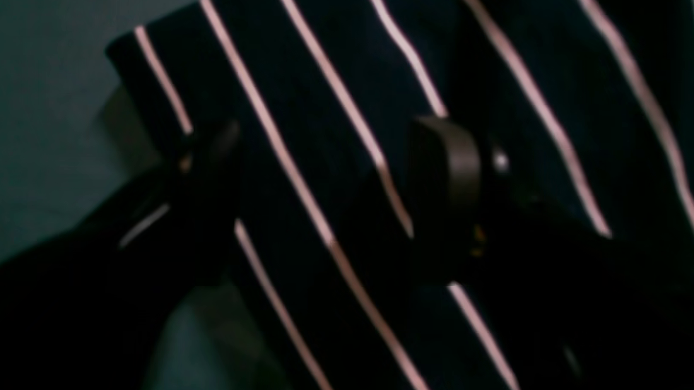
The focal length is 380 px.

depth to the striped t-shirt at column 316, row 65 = 14.9 cm
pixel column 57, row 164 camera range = 16.5 cm
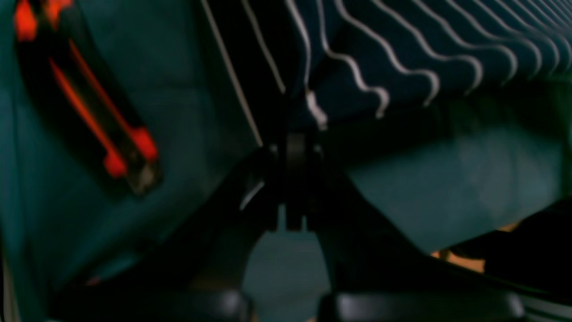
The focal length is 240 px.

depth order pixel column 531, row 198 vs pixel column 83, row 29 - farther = pixel column 531, row 198
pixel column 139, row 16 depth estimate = 16.3 cm
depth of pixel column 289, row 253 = 19.3 cm
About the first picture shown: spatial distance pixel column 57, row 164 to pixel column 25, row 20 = 6.6 cm
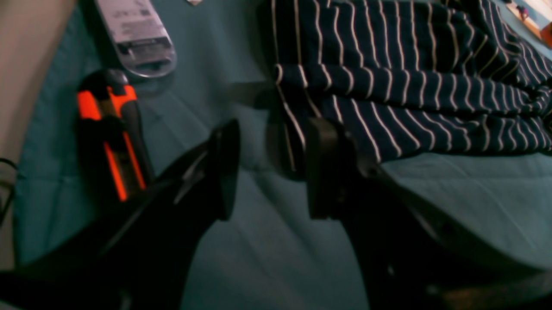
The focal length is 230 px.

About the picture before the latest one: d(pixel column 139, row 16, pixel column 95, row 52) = 3.8 cm
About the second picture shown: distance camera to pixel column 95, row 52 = 15.0 cm
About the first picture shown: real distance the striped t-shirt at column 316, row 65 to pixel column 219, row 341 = 12.3 cm
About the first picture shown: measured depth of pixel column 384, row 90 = 14.9 cm
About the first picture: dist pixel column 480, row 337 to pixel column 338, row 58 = 12.1 cm
